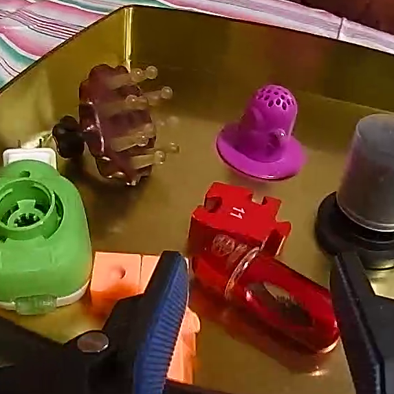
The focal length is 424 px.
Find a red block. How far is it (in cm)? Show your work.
Position in the image: (237, 219)
Opposite edges: (191, 219), (276, 218)
Size in pixels = √((276 − 191)² + (219 − 218)²) = 85 px
Actual size ≈ 4.1 cm
Depth = focal length × actual size / size in pixels = 424 × 4.1 / 85 = 20.5 cm
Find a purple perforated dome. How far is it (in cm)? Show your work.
Position in the image: (264, 136)
Opposite edges: (239, 173), (297, 109)
Size in pixels = √((297 − 239)² + (173 − 109)²) = 86 px
Actual size ≈ 5.1 cm
Depth = focal length × actual size / size in pixels = 424 × 5.1 / 86 = 25.1 cm
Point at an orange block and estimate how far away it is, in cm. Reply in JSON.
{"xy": [115, 276], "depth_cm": 15.4}
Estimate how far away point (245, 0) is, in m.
0.512
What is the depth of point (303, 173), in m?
0.263
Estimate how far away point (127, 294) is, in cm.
15.0
